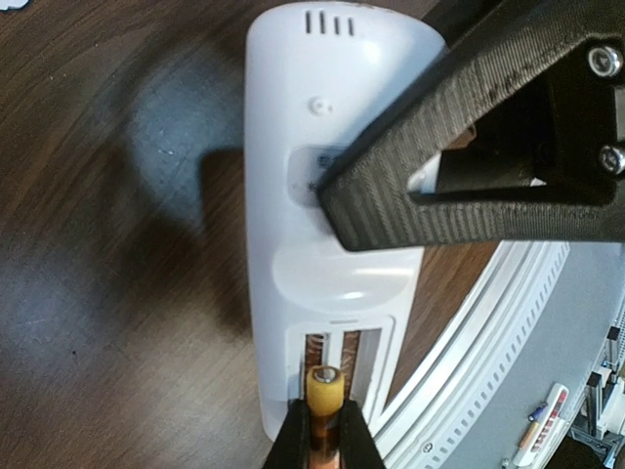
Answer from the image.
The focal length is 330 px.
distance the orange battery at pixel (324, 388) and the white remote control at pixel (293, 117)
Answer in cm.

6.7 centimeters.

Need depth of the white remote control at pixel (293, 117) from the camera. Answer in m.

0.055 meters.

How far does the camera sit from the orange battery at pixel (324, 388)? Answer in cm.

8.2 centimeters.

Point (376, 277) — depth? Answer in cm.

7.3 centimeters.

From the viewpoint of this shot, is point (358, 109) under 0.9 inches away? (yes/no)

No.

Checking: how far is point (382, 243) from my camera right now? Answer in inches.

2.4 inches.

